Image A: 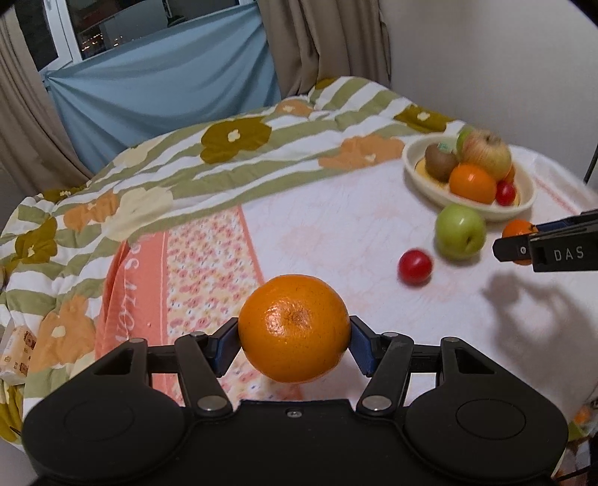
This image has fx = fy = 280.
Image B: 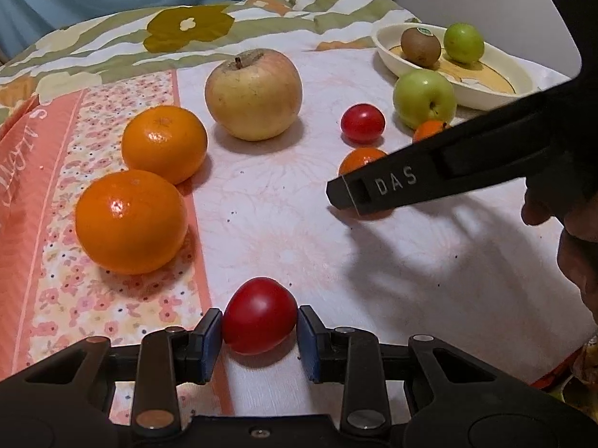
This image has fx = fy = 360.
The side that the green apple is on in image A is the right.
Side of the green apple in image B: right.
